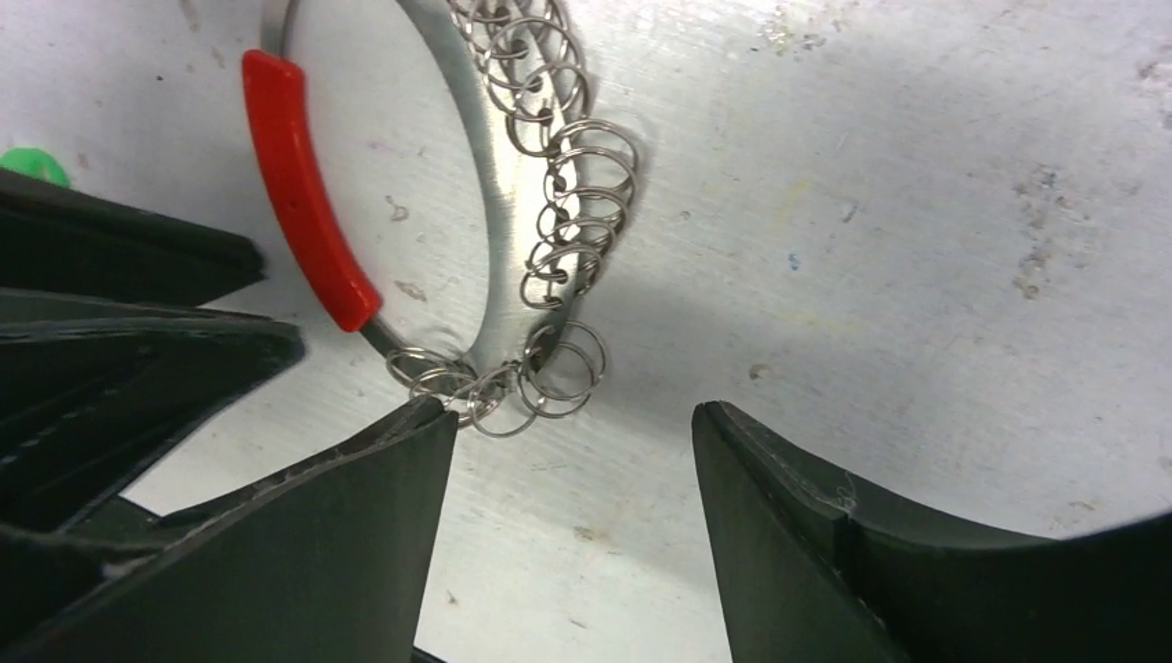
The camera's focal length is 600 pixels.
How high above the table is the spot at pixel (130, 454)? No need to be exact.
0.06m
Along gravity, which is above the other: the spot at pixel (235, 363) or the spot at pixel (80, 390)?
The spot at pixel (80, 390)
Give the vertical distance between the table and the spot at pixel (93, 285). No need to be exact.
0.04m
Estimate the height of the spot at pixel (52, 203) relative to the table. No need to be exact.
0.04m
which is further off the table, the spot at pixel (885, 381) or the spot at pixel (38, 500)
The spot at pixel (38, 500)
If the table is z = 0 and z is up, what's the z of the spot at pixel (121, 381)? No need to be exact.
0.06m
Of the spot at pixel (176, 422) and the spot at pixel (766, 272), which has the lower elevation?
The spot at pixel (766, 272)
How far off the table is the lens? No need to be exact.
0.15m
